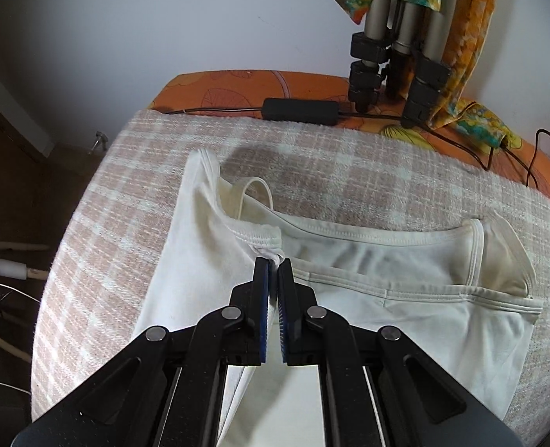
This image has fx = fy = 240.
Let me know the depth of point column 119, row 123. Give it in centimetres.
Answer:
47.2 centimetres
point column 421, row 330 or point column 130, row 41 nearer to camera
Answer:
point column 421, row 330
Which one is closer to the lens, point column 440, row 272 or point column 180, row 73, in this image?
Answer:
point column 440, row 272
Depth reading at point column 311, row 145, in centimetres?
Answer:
18.3 centimetres
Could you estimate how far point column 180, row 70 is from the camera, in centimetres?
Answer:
27.1 centimetres
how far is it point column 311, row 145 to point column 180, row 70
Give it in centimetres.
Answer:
24.1 centimetres
